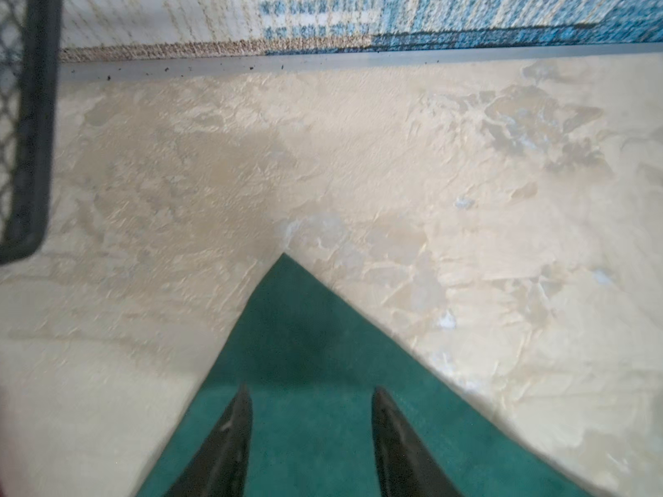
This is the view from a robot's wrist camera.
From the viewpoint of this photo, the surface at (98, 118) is 5.5 inches away.
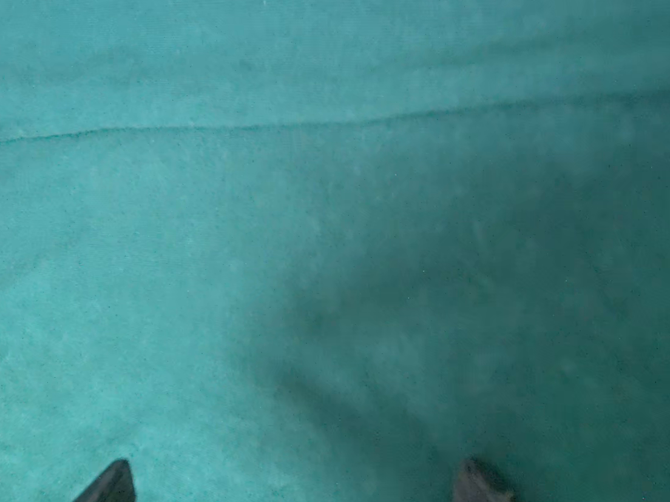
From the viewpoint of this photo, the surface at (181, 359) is 5.2 inches away.
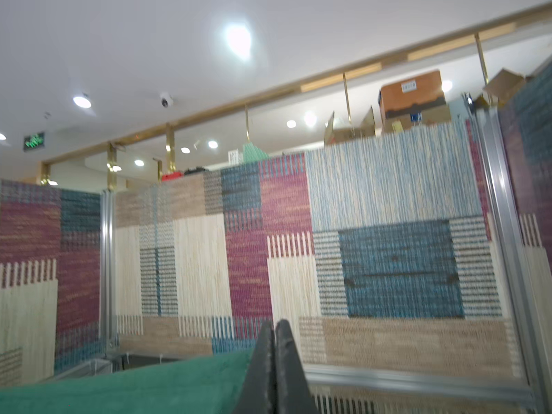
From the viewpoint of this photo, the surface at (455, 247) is 21.6 inches away.
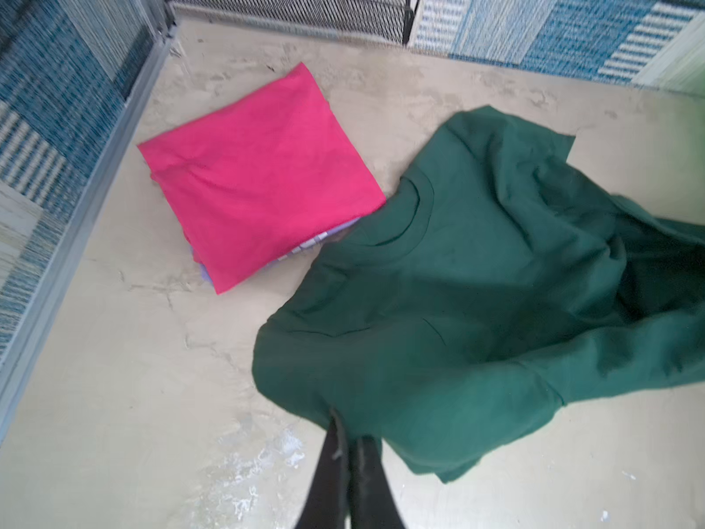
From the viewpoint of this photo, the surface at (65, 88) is 14.3 inches away.
